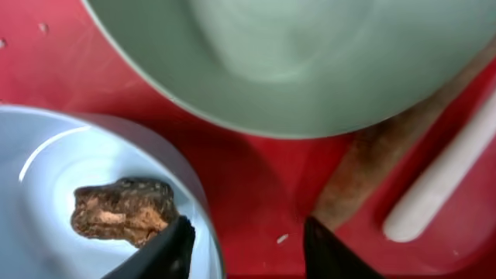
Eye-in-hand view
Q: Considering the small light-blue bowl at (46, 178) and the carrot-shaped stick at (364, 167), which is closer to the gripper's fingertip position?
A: carrot-shaped stick
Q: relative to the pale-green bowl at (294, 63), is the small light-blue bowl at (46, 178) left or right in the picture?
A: left
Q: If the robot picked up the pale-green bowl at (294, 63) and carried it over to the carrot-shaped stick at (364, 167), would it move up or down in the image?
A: down
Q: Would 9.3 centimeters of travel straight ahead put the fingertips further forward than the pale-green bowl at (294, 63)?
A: yep
